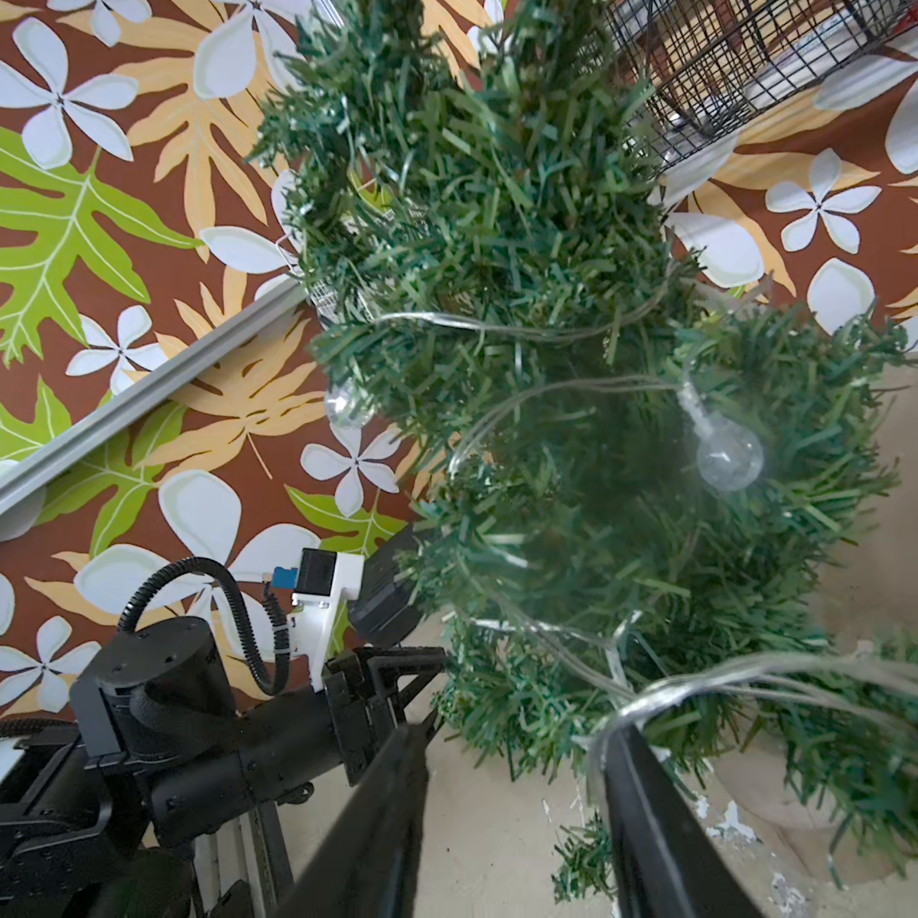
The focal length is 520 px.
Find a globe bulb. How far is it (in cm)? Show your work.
Location: (730, 454)
Edge pixels: (699, 442), (759, 472)
Apparent size = sqrt((759 - 699)^2 + (472 - 442)^2) = 67 px
Actual size ≈ 1.7 cm
Depth = focal length * actual size / apparent size = 520 * 1.7 / 67 = 13.2 cm
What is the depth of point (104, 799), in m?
0.299
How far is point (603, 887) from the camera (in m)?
0.221
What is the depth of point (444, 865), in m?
0.393
